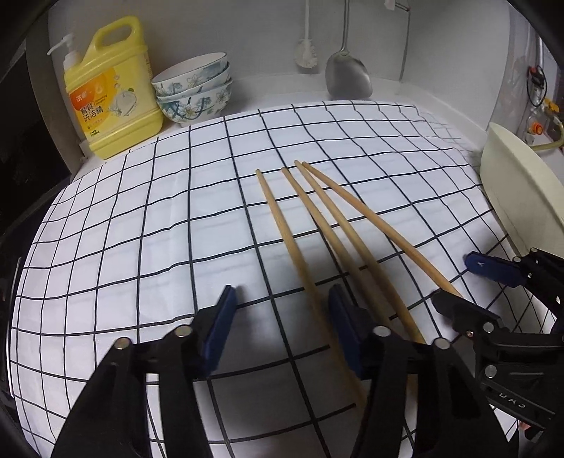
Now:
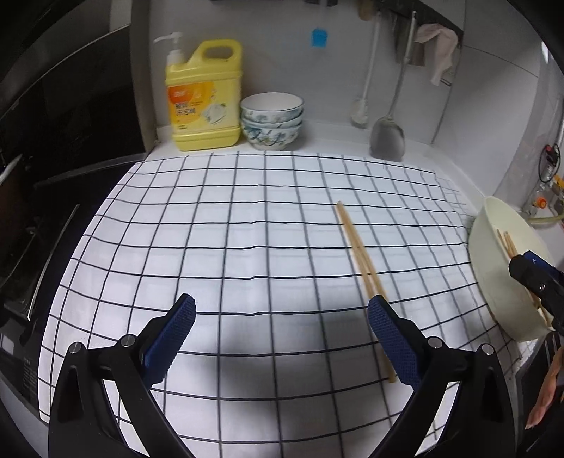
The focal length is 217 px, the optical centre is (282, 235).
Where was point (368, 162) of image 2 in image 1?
[328, 106]
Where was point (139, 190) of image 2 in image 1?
[59, 224]
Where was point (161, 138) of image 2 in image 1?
[87, 153]
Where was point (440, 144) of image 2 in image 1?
[411, 77]
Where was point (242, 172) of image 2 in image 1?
[161, 161]
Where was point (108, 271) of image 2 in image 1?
[41, 335]
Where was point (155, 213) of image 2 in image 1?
[71, 247]
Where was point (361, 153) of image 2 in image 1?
[317, 98]
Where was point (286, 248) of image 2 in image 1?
[220, 256]
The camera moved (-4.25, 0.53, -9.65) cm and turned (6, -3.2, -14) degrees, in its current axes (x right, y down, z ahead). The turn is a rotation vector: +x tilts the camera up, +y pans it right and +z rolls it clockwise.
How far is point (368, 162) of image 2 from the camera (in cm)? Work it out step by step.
In image 1: (328, 106)
Lens distortion: too large to triangulate
Depth ≈ 37.2 cm
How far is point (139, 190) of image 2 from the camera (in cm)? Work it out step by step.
In image 1: (59, 224)
Lens distortion: too large to triangulate
Depth ≈ 28.2 cm
